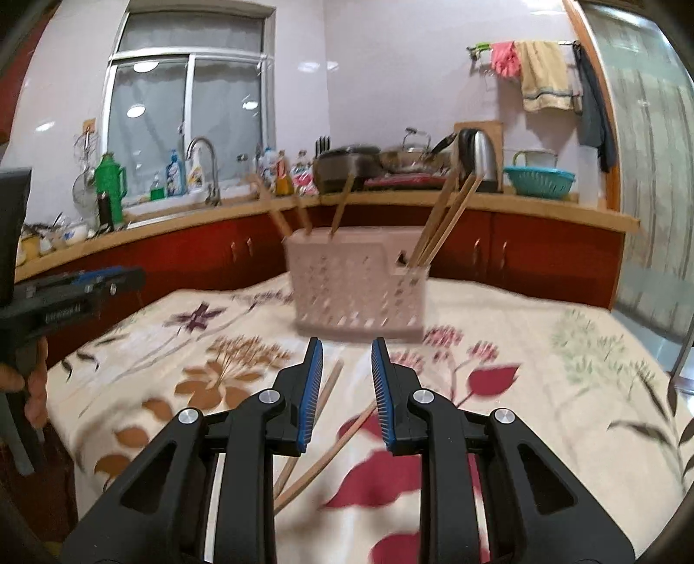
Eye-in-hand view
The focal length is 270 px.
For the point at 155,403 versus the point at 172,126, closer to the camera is the point at 155,403.
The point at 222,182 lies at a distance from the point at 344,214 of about 93.2 cm.
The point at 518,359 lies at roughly 28.2 cm from the camera.
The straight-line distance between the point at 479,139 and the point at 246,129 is 145.0 cm.
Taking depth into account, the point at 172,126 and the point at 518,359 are 184.5 cm apart.
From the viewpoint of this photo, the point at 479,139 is 70.8 cm away.
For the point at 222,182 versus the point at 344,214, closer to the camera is the point at 344,214.
